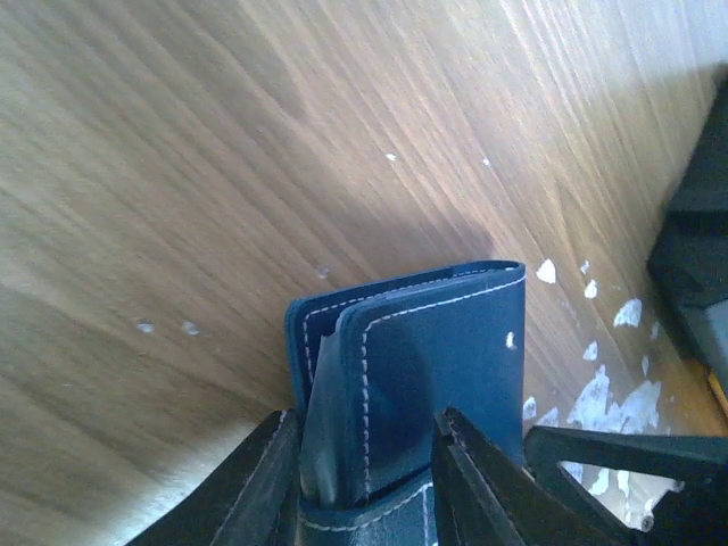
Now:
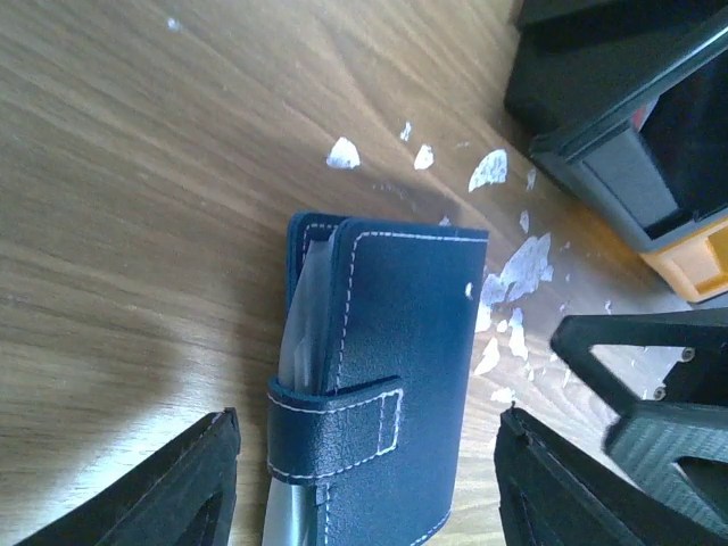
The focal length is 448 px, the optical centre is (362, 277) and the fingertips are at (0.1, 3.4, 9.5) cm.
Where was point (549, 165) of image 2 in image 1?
[691, 320]
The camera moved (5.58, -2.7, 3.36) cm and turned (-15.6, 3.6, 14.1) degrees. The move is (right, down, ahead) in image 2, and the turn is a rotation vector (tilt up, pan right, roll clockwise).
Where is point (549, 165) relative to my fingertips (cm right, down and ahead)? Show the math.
Same point in image 1: (691, 320)
Lens distortion: small
Corrected for the turn = (691, 320) rotated by (15.6, -3.6, -14.1) degrees = (646, 121)
Shift in x = 646 − 549 = 97 px
Pixels from centre = 646 − 362 = 284 px
Depth = (focal length × move right − pixels from centre × move ahead) / shift = (448 × 5.58 − 284 × 3.36) / 97 = (2499.84 − 954.24) / 97 = 1545.6 / 97 = 15.9 cm
Right of the camera = (x − centre x) × depth / focal length = (549 − 362) × 15.9 / 448 = 6.6 cm
Down from the camera = (y − centre y) × depth / focal length = (165 − 277) × 15.9 / 448 = -4.0 cm
From the fingertips = (right, down, depth) − fingertips = (6.6, -4.0, 15.9) − (0.1, 3.4, 9.5) = (6.5, -7.4, 6.4) cm
Between the fingers? no
